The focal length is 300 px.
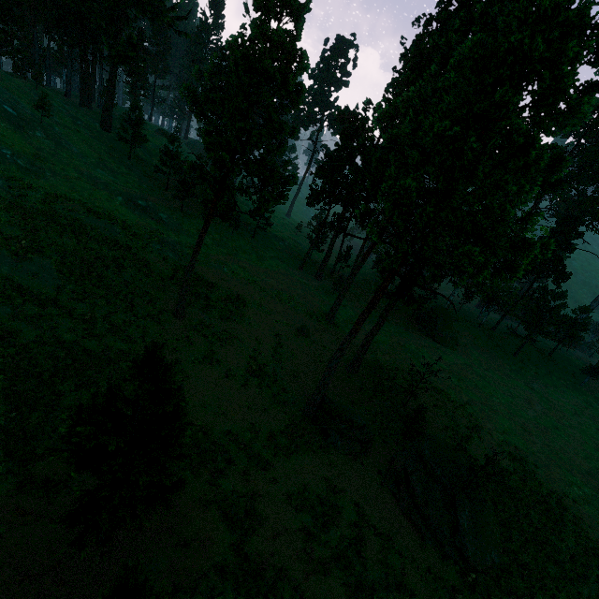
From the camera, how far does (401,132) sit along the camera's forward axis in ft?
59.0

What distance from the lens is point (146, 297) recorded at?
2602 centimetres

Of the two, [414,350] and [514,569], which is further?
[414,350]

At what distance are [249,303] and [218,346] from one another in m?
9.89

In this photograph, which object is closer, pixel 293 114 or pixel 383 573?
pixel 383 573

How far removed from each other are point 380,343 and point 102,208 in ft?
123

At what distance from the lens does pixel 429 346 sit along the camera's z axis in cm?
4681

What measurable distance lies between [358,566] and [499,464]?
19252 mm

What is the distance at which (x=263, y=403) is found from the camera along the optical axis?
73.9 feet

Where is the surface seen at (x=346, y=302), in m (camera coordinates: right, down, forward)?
(8.18, 0.57, 51.84)

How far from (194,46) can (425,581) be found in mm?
103393

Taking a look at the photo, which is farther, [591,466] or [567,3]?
[591,466]

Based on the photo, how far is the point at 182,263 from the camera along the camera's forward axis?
34.7 metres

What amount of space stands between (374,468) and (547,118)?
75.2ft

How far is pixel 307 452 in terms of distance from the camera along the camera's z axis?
20250 mm

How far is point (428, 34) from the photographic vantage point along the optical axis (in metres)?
42.8

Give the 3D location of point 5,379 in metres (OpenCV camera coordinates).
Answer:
(-14.72, 4.00, 14.98)

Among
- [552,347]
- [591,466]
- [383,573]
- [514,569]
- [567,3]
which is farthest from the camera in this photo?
[552,347]

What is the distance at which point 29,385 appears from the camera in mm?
15461

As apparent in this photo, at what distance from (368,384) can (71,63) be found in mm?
82008

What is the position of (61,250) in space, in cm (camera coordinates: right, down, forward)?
(-1899, -392, 2388)

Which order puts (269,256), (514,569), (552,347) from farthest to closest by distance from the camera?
1. (552,347)
2. (269,256)
3. (514,569)

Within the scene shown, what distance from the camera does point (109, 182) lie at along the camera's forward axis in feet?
120
